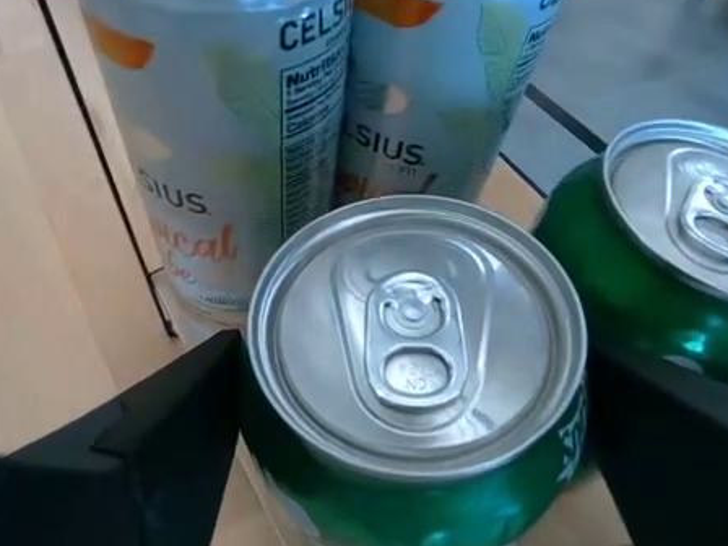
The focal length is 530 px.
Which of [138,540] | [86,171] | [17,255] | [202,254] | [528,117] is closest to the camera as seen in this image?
[138,540]

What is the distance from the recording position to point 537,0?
4.62 inches

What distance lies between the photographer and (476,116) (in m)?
0.14

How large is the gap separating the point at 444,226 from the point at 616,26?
8.441ft

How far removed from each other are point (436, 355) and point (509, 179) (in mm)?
227

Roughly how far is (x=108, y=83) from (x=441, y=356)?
90 mm

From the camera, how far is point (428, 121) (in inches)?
5.40

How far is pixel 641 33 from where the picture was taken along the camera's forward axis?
7.242 feet

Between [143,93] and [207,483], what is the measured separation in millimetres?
75

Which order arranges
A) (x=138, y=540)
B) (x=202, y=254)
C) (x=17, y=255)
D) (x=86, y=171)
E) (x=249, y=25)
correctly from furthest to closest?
(x=86, y=171) → (x=17, y=255) → (x=202, y=254) → (x=249, y=25) → (x=138, y=540)

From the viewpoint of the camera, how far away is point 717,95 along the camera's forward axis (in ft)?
6.53

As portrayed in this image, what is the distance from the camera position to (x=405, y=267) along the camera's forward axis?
0.09 metres

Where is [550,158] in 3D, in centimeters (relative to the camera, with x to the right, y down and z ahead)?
(57.5, -35.5, 165.2)

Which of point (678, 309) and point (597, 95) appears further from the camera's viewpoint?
point (597, 95)

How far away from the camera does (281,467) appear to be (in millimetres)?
82

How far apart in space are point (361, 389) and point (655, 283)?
6.8cm

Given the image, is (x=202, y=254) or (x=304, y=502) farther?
(x=202, y=254)

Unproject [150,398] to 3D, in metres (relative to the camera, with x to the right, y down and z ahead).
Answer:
(-0.031, 0.018, 0.076)

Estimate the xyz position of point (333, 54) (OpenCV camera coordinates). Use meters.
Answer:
(-0.006, -0.047, 0.113)

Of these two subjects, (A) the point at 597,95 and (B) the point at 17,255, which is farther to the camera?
(A) the point at 597,95

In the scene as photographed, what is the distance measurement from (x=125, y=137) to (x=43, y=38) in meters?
0.35

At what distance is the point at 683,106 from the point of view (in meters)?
1.92

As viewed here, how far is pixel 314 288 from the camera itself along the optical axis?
9.0 cm
